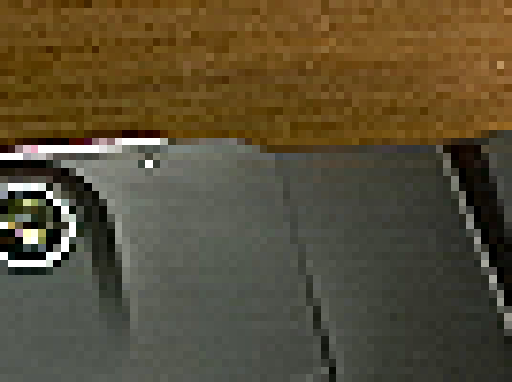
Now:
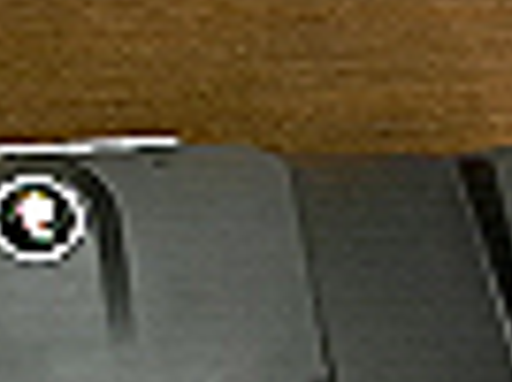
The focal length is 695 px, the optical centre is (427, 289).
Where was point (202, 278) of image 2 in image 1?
[196, 277]
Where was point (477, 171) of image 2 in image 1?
[466, 156]
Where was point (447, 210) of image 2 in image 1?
[439, 197]
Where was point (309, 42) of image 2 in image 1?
[294, 31]
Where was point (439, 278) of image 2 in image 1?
[434, 267]
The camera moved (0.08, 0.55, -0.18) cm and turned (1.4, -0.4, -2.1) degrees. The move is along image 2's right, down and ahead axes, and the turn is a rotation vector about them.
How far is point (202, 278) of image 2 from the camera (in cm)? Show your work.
Same point in image 1: (196, 277)
Lens distortion: small
With the camera's turn undone = (196, 277) rotated by (-1.4, 0.4, 2.1) degrees = (202, 286)
Shift in y = 286 − 278 = 8 px, too small to triangulate
Depth by eye ≈ 47.7 cm
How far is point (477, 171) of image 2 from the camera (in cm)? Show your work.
Same point in image 1: (466, 156)
Lens distortion: small
With the camera's turn undone = (466, 156) rotated by (-1.4, 0.4, 2.1) degrees = (475, 175)
Shift in y = 175 − 171 = 4 px, too small to triangulate
Depth by eye ≈ 64.5 cm
